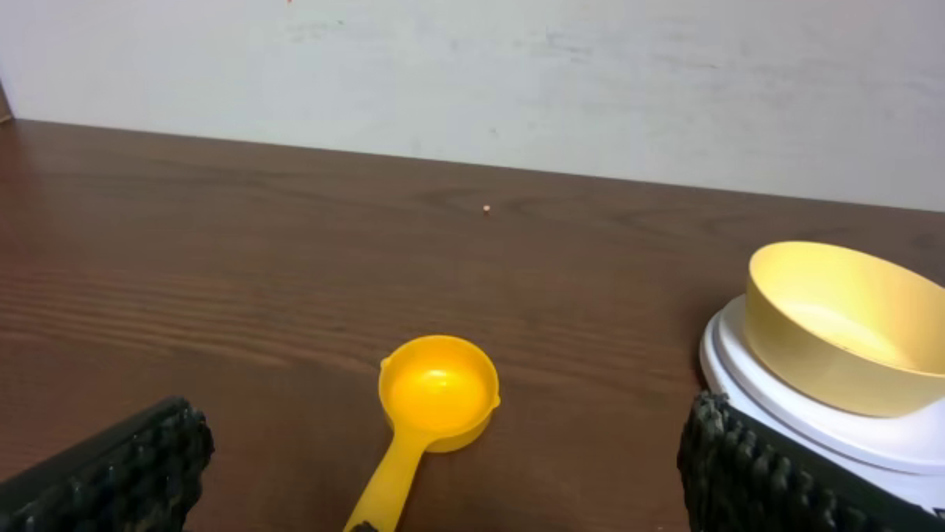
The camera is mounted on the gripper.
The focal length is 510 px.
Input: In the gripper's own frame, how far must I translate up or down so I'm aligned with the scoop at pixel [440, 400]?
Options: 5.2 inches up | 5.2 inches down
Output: 5.2 inches down
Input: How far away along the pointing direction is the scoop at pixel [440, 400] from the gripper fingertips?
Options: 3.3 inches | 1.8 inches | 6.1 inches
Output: 6.1 inches
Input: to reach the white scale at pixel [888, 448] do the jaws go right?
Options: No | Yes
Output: Yes
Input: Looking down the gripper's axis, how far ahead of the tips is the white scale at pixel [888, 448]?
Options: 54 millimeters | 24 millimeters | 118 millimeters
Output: 118 millimeters
